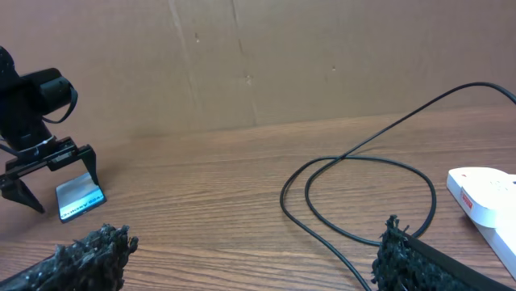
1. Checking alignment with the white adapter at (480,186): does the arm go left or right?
Should be right.
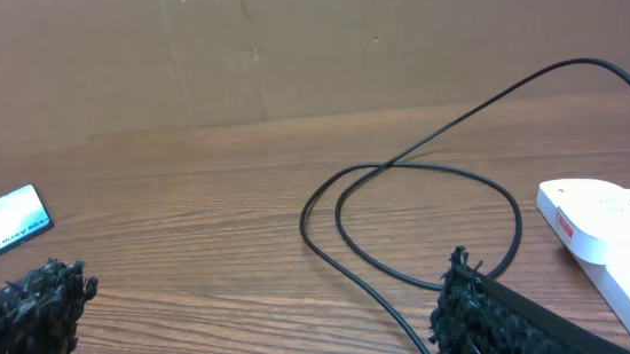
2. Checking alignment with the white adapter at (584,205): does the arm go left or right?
Should be right.
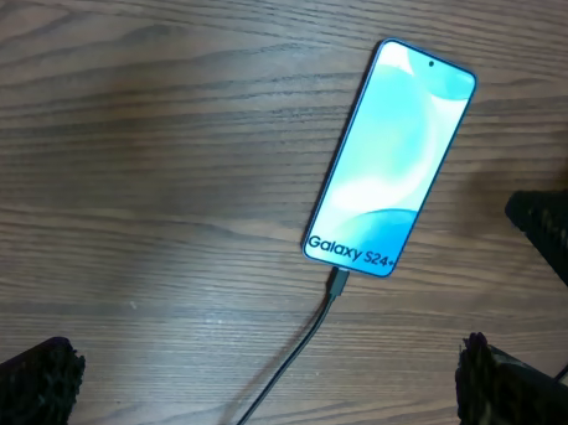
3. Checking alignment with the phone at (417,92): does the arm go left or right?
Should be right.
